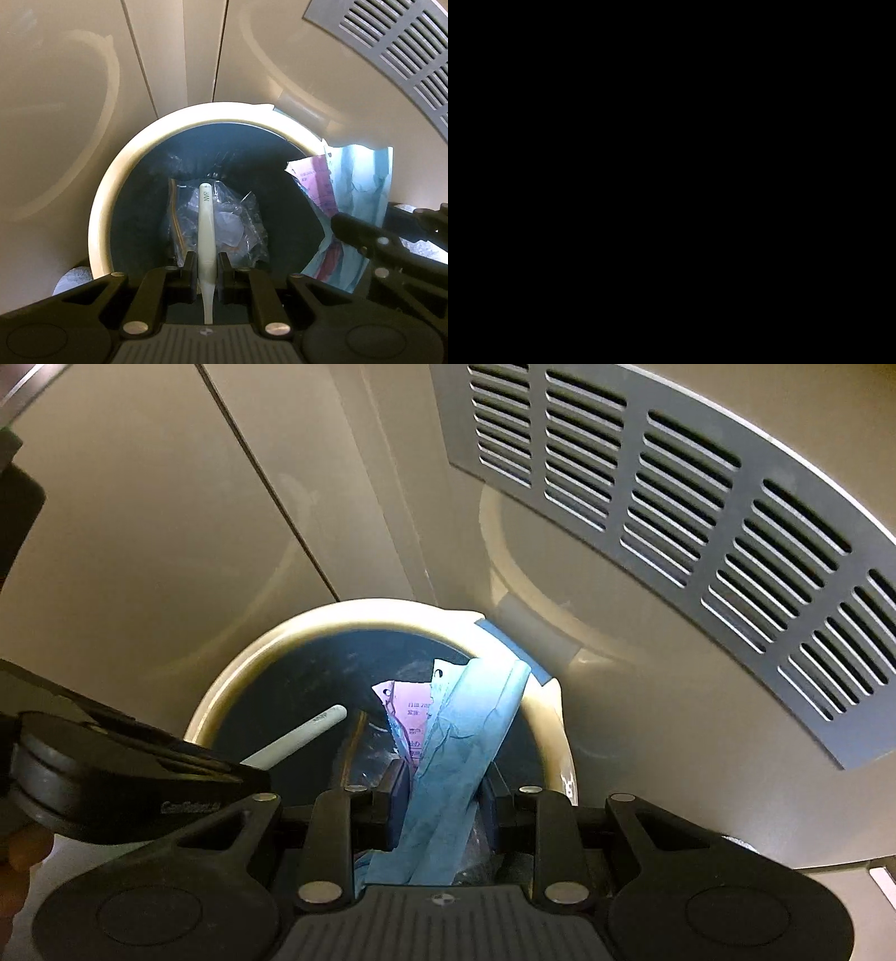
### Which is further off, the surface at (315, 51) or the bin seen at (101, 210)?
The bin seen at (101, 210)

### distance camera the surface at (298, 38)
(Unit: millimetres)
181 mm

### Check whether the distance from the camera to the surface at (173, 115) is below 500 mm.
Yes

